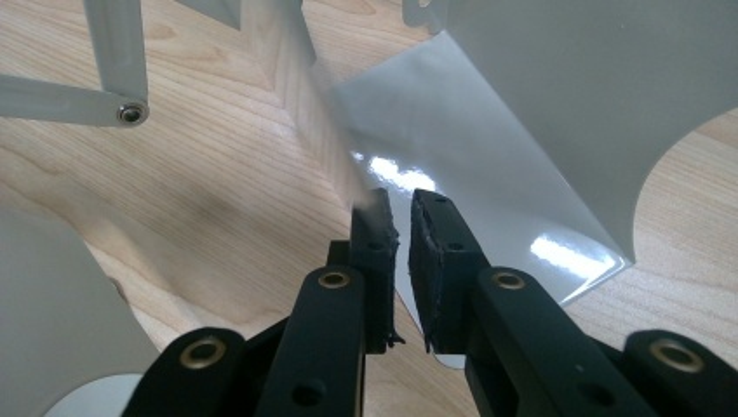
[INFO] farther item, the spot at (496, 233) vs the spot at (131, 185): the spot at (131, 185)
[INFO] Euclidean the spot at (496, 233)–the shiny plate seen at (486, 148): 4 cm
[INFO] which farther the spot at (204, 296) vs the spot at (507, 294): the spot at (204, 296)
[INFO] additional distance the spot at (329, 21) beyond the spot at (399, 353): 5 cm
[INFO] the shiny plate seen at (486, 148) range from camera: 17 cm
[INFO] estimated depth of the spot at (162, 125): 19 cm
